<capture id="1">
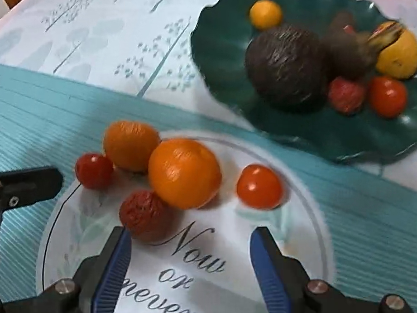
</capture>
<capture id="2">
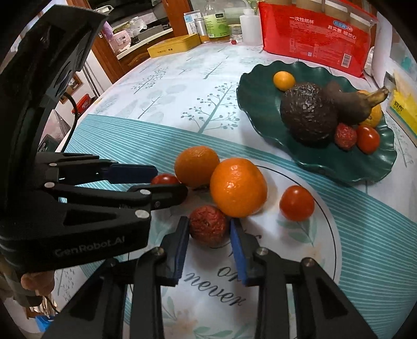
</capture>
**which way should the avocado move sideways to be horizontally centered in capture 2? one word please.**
left

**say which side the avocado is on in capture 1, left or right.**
right

